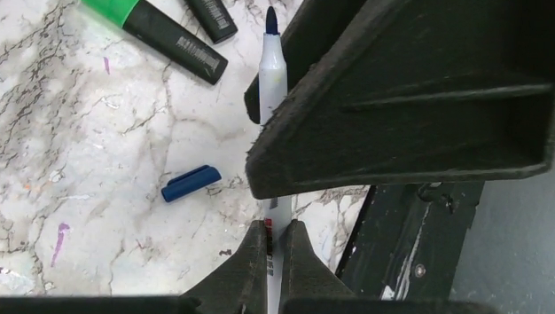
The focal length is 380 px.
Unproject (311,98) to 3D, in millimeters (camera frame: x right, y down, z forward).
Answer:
(9, -15, 99)

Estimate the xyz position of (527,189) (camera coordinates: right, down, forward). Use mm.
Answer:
(303, 39, 443)

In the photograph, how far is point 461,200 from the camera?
15.37 inches

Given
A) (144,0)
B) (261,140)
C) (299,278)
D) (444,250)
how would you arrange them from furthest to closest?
(444,250)
(144,0)
(261,140)
(299,278)

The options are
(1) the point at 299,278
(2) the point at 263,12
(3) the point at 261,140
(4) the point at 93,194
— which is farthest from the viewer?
(2) the point at 263,12

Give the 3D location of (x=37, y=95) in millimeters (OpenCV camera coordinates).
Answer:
(-152, -39, 254)

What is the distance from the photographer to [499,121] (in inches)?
4.07

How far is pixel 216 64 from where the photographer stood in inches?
11.65

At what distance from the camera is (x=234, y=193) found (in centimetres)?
29.5

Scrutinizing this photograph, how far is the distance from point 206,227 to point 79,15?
0.169m

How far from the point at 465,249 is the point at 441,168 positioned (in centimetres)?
33.0

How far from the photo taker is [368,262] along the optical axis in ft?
1.093

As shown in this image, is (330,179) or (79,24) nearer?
(330,179)

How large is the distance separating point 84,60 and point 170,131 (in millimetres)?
72

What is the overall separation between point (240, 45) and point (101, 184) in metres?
0.152

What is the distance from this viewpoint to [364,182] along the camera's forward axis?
0.110 meters

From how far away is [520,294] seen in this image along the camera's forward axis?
406 millimetres

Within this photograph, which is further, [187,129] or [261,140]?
[187,129]

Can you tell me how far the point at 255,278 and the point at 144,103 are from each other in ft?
0.722

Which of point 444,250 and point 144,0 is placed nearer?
point 144,0

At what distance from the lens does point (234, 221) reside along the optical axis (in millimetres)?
291

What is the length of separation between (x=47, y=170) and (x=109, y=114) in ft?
0.173

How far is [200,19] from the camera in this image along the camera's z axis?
0.304m
